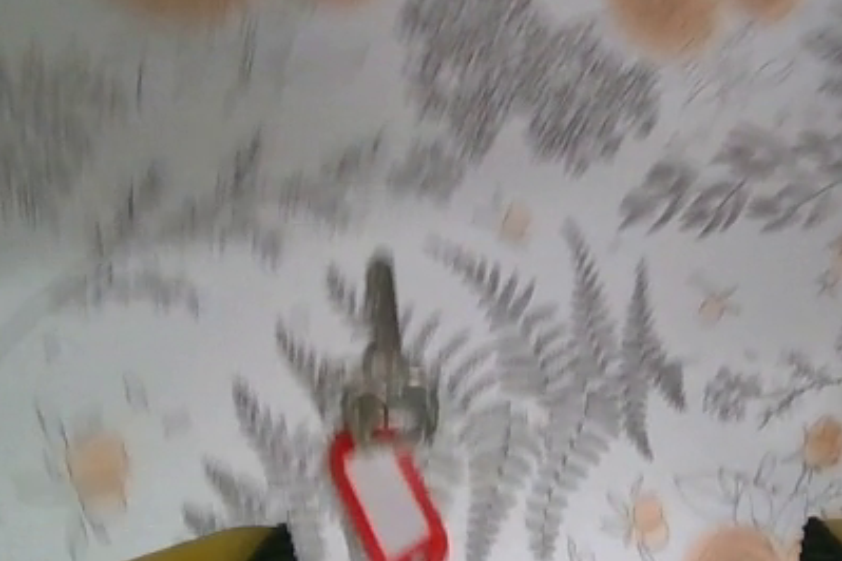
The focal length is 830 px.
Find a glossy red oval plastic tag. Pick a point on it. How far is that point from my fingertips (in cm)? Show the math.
Where the fingertips would meet: pixel (548, 559), depth ≈ 9.4 cm
Glossy red oval plastic tag: pixel (378, 479), depth ≈ 22.1 cm
Forward = object depth − fingertip depth = 22.1 − 9.4 = 12.7 cm
Right of the fingertips ≈ -4.3 cm
Down from the fingertips ≈ 2.5 cm
Straight-line distance = √(forward² + right² + down²) = √(12.7² + (-4.3)² + 2.5²) = 13.6 cm
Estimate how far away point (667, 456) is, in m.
0.260
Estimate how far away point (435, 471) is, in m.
0.230
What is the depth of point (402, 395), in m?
0.226
